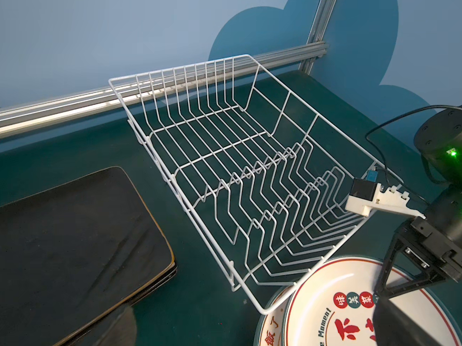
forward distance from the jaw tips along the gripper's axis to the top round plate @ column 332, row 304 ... 137 millimeters
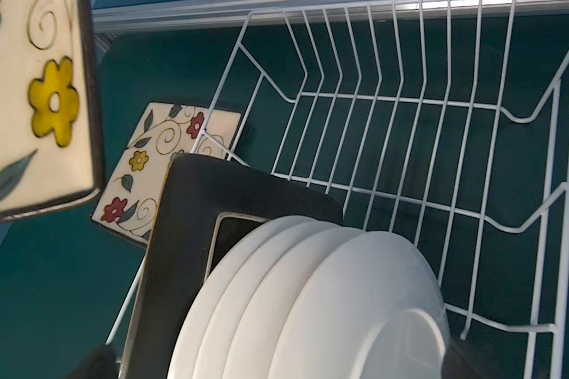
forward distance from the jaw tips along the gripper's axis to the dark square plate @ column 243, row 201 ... 160 millimeters
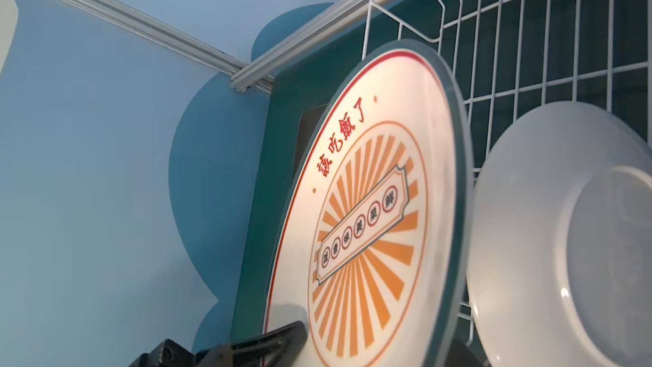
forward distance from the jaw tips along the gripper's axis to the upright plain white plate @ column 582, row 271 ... 77 millimeters
